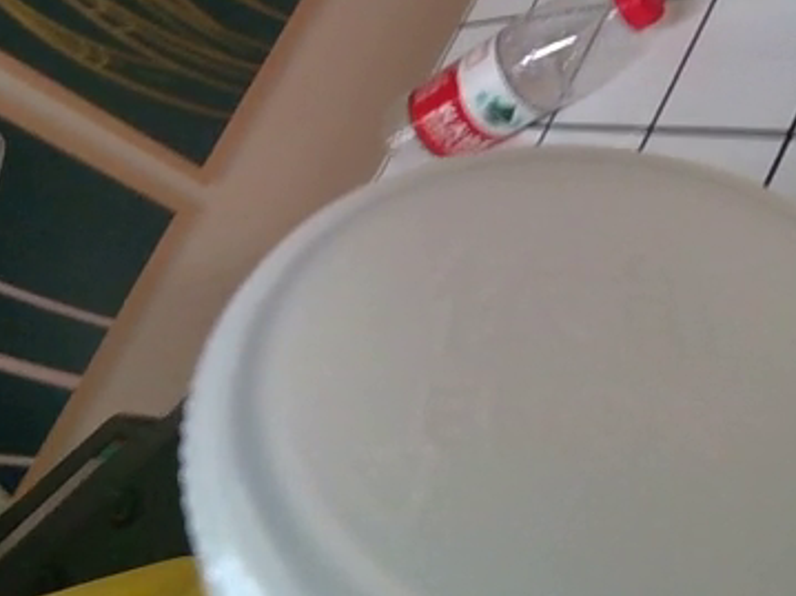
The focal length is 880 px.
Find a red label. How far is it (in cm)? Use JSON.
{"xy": [440, 118], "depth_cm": 59.9}
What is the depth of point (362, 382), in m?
0.061
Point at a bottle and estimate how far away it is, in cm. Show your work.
Location: (519, 76)
Endpoints: (503, 28), (549, 112)
Span in the image = sqrt((549 - 503)^2 + (112 - 28)^2) = 96 px
True span: about 6.1 cm
Depth = focal length * true span / span in the image = 880 * 6.1 / 96 = 55.9 cm
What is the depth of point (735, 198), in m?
0.074
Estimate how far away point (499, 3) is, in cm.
74.0
